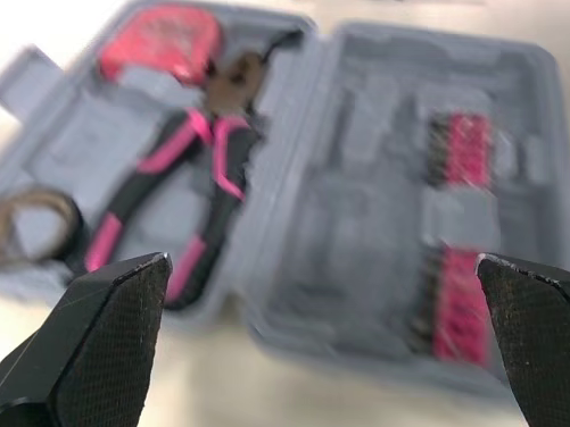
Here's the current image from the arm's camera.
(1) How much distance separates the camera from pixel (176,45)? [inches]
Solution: 9.8 inches
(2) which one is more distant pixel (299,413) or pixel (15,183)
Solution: Pixel (15,183)
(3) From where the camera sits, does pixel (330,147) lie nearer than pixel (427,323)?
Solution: Nope
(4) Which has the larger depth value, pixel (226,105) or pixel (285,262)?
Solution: Pixel (226,105)
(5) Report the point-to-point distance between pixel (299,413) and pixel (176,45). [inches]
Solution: 7.8 inches
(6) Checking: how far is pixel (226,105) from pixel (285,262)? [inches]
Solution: 3.6 inches
